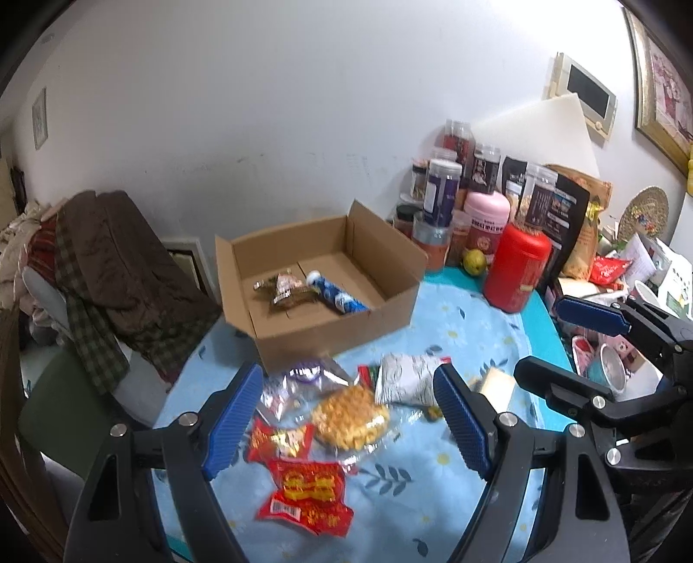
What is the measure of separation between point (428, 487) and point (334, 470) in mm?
109

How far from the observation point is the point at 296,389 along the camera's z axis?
0.288m

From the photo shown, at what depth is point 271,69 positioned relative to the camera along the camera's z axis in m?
0.460

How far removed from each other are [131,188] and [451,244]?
3.648 ft

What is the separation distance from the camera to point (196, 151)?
62.3 cm

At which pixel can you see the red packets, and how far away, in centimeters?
(303,490), 20.3 centimeters

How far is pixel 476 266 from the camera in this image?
50.3 cm

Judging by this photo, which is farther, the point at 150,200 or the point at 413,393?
the point at 150,200

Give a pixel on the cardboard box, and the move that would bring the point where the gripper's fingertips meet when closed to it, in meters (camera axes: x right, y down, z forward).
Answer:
(329,329), offset (-0.019, 0.010, 0.185)

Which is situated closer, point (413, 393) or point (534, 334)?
point (413, 393)

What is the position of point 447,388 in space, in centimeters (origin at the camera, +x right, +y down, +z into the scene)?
(4.1, 3.8, 9.6)

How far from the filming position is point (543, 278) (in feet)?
1.506

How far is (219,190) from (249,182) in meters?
0.114

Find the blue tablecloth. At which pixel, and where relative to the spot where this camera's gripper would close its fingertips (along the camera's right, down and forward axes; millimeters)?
(455, 329), offset (178, 25, 273)

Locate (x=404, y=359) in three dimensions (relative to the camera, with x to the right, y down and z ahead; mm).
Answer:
(71, 80, 306)

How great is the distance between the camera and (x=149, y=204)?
761 millimetres

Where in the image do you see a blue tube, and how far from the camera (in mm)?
(337, 299), 415 mm

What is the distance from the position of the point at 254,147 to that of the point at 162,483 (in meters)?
0.737

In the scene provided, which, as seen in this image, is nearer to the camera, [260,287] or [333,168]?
[260,287]

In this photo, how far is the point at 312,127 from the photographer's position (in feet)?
1.820

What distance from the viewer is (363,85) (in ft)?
1.539
